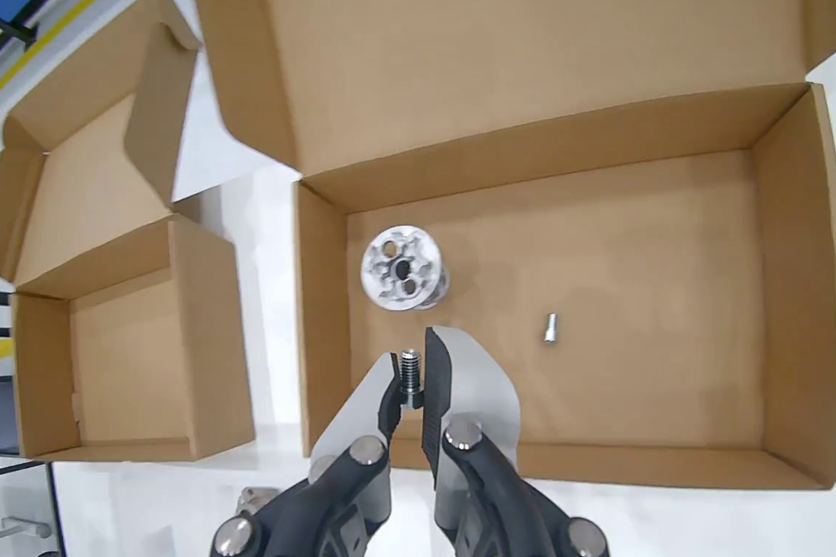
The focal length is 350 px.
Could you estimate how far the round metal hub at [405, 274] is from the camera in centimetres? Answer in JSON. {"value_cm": 24.3}
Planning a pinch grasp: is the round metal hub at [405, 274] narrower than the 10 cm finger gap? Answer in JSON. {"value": true}
